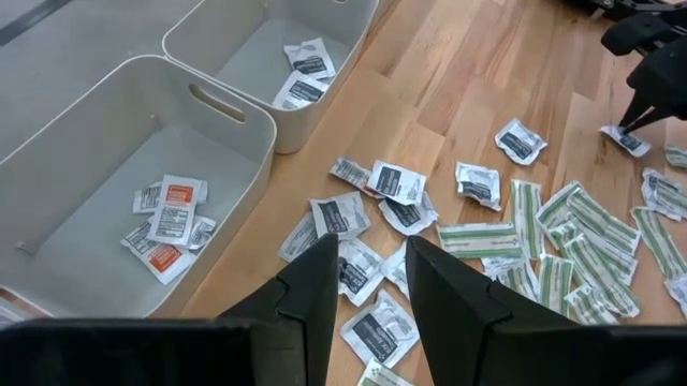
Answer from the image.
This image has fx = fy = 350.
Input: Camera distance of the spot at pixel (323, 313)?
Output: 0.074 m
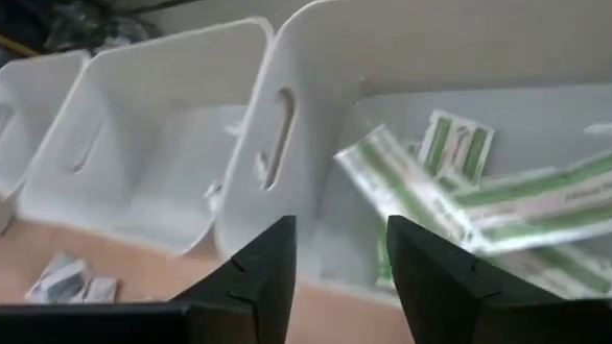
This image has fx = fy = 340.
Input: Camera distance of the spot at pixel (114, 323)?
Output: 0.035 m
